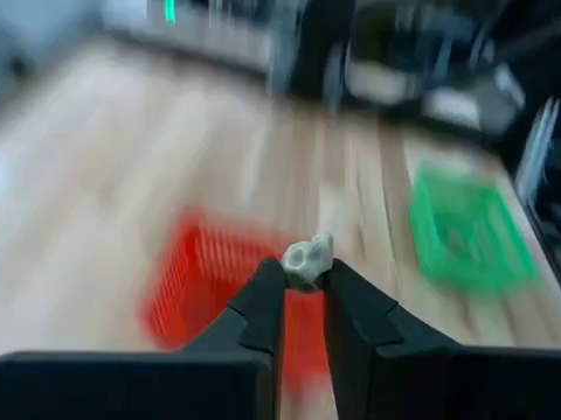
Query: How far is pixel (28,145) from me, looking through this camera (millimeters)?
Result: 416mm.
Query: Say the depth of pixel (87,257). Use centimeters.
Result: 34.4cm.
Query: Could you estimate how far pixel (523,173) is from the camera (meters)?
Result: 0.614m.
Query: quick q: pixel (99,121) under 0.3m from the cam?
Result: Nope.
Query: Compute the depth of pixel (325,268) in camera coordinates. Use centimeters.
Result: 9.7cm.
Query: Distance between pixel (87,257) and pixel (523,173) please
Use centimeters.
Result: 63.5cm.
